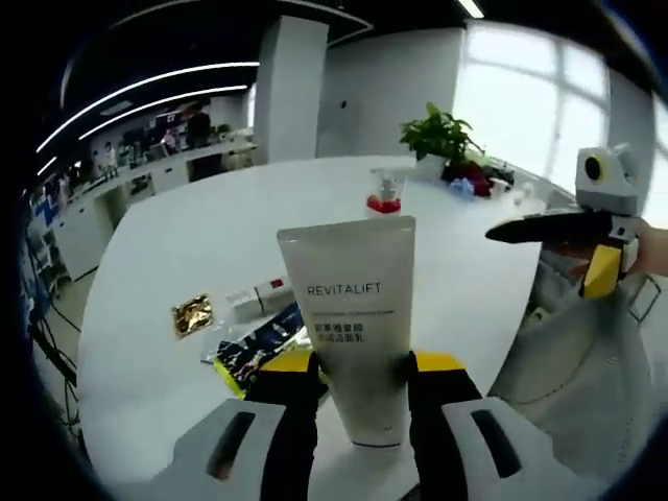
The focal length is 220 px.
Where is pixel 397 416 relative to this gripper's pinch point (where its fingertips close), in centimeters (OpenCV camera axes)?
(2.8, 4.6, -1.7)

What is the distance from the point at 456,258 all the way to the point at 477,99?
2182mm

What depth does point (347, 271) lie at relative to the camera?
0.077 metres

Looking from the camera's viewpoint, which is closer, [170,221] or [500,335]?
[500,335]

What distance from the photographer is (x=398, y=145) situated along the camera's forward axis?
2431 millimetres

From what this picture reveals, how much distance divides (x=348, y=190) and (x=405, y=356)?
0.658 meters

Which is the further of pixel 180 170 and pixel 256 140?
pixel 256 140

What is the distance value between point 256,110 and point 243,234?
2787 millimetres

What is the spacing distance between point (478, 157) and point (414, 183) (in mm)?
706

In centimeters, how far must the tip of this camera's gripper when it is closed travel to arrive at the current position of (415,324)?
17.6

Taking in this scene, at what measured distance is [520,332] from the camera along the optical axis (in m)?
0.258

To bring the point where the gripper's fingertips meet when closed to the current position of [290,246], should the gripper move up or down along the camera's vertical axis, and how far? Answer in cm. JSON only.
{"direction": "up", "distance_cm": 5.4}

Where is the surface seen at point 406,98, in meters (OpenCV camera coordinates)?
(0.602, -1.859, 2.049)

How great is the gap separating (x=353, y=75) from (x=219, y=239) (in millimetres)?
3188

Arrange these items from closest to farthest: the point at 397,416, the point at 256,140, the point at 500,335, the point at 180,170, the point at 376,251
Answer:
the point at 376,251 → the point at 397,416 → the point at 500,335 → the point at 180,170 → the point at 256,140

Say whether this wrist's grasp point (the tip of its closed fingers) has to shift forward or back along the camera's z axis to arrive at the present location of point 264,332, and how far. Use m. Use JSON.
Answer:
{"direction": "forward", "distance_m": 0.115}

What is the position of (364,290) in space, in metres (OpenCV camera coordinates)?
(0.004, 0.012, 0.080)

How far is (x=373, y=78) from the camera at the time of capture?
218.2cm

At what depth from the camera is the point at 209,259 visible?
1.132ft

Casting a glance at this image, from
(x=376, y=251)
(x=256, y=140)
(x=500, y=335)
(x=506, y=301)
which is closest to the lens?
(x=376, y=251)

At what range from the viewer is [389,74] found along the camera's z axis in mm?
2015

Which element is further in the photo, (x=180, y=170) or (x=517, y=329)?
(x=180, y=170)

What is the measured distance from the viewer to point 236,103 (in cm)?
417.6

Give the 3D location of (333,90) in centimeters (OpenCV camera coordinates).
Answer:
(-32.7, -254.0, 264.4)

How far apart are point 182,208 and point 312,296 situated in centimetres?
72.4

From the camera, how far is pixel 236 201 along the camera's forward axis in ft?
1.881

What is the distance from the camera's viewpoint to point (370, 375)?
0.096 meters
